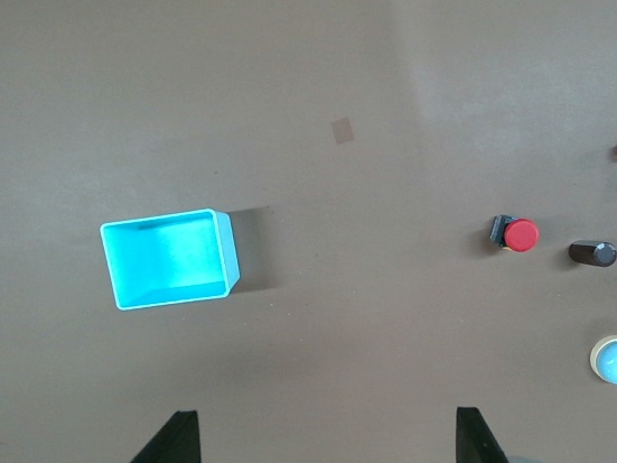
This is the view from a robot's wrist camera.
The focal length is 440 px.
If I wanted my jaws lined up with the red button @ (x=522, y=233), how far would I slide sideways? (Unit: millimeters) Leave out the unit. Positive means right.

200

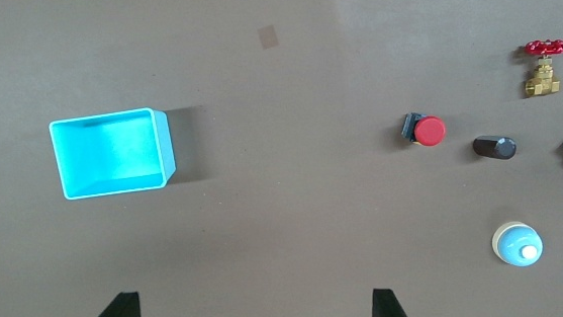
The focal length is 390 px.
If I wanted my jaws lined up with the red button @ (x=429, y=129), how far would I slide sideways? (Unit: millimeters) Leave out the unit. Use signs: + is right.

196

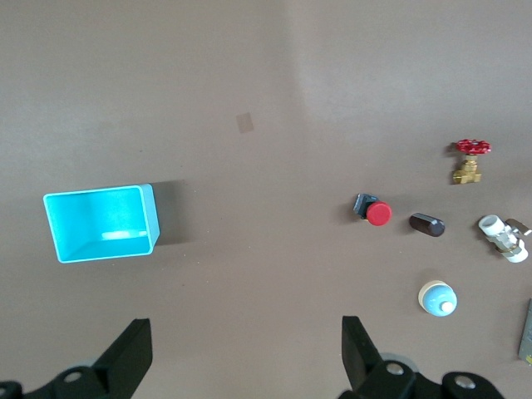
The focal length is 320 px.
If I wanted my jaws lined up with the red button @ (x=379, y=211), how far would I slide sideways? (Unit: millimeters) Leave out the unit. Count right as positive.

181

